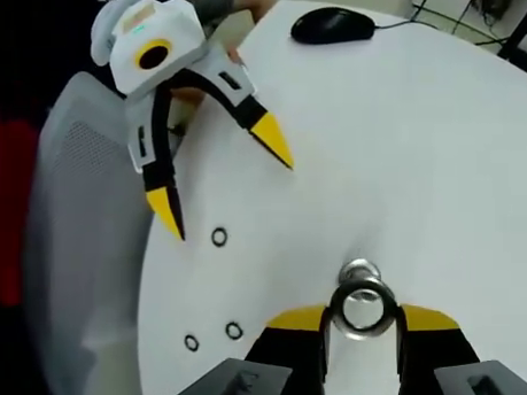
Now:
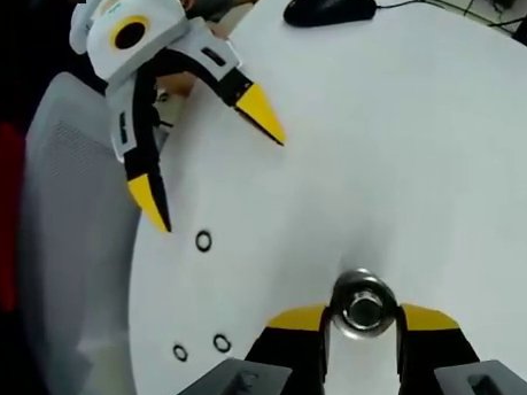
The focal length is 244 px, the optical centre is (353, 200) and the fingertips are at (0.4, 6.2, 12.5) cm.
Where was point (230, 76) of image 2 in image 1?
[246, 102]
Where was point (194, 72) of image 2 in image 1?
[210, 93]
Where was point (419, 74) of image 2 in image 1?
[413, 92]
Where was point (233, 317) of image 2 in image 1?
[243, 308]
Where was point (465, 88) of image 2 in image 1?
[454, 106]
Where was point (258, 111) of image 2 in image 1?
[271, 137]
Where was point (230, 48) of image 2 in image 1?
[245, 74]
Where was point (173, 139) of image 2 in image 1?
[186, 149]
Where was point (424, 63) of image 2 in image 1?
[418, 83]
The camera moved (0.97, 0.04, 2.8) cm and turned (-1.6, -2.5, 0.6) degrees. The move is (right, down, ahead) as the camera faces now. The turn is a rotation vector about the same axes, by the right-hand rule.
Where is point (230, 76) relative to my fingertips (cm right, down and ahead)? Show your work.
Match in image 1: (246, 102)
Lens distortion: too large to triangulate
Estimated depth ≈ 14.3 cm
Right of the camera ≈ -8.9 cm
Down from the camera ≈ -8.9 cm
From the fingertips = (right, down, depth) - fingertips = (-8.9, -8.9, 14.3) - (0.4, 6.2, 12.5) = (-9.3, -15.1, 1.8) cm
Between the fingers? no
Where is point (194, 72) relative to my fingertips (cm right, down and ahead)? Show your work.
Match in image 1: (210, 93)
Lens distortion: too large to triangulate
Estimated depth ≈ 14.5 cm
Right of the camera ≈ -12.8 cm
Down from the camera ≈ -10.2 cm
From the fingertips = (right, down, depth) - fingertips = (-12.8, -10.2, 14.5) - (0.4, 6.2, 12.5) = (-13.2, -16.4, 2.0) cm
Between the fingers? no
